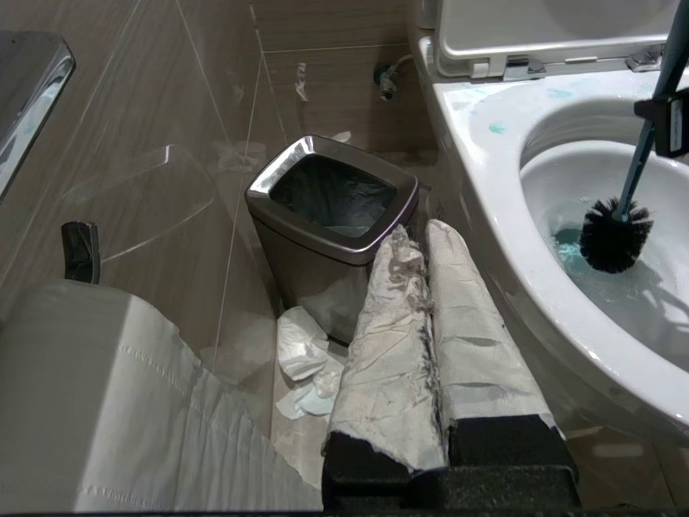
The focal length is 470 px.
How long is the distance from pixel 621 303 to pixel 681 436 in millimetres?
251

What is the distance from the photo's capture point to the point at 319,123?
1117 millimetres

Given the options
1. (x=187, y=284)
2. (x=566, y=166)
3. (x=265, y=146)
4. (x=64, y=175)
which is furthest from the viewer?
(x=265, y=146)

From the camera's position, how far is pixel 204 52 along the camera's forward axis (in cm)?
60.8

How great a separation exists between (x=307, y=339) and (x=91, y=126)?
52.6 cm

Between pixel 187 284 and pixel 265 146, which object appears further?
pixel 265 146

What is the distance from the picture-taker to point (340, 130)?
1.13m

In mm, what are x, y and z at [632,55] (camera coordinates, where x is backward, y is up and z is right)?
(-577, 265, 376)

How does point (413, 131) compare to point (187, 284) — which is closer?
point (187, 284)

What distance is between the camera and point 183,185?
493 mm

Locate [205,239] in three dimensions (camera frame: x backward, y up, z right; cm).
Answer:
(-54.1, 2.2, -15.7)

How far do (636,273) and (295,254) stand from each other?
46.5cm

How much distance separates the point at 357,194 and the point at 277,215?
0.16 meters

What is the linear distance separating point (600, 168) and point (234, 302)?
0.54 meters

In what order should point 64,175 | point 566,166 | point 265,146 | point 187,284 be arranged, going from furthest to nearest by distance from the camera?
point 265,146 > point 566,166 > point 187,284 > point 64,175

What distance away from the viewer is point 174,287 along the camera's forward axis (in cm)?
44.7

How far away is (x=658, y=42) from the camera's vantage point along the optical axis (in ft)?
1.84

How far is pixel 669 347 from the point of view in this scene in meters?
0.49

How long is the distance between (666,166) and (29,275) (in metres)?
0.69

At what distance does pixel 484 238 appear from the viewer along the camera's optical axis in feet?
1.51

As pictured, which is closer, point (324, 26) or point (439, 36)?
point (439, 36)

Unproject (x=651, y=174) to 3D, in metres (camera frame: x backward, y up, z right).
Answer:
(-0.593, 0.114, 0.413)

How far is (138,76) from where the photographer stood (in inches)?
16.47
